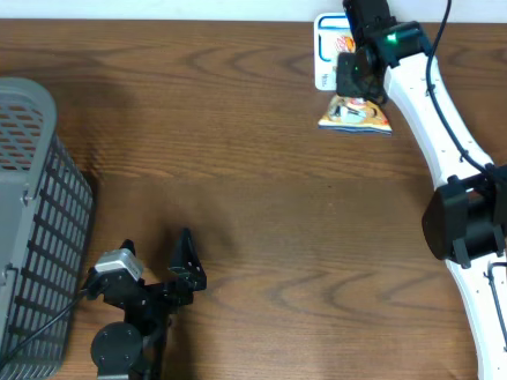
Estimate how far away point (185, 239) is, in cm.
72.0
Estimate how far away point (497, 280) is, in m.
0.662
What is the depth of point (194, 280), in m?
0.698
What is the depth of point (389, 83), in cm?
68.9
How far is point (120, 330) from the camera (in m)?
0.594
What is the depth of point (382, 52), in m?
0.670
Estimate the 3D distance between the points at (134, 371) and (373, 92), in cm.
54.9
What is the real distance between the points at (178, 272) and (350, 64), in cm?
43.0
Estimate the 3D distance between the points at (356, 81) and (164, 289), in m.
0.436
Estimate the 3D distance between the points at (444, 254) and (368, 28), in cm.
32.7
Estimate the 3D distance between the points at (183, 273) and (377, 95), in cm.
42.2
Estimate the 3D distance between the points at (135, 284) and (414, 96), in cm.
43.0
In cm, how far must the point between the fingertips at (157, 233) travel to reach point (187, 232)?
5.2
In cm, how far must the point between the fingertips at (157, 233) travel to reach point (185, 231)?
5.2
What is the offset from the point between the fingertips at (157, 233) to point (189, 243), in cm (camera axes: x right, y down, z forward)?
5.0, 1.2, -1.8
